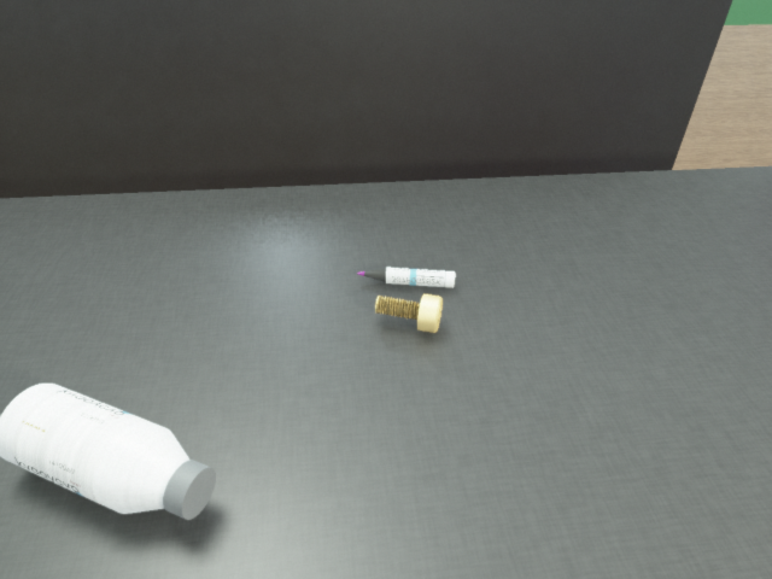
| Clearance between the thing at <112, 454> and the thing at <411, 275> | 0.228 m |
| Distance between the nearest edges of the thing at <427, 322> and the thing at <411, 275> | 0.036 m |
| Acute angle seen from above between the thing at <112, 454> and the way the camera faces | 68° |
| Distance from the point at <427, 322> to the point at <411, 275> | 0.071 m |
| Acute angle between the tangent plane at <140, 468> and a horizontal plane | 36° |
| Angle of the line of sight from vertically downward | 52° |
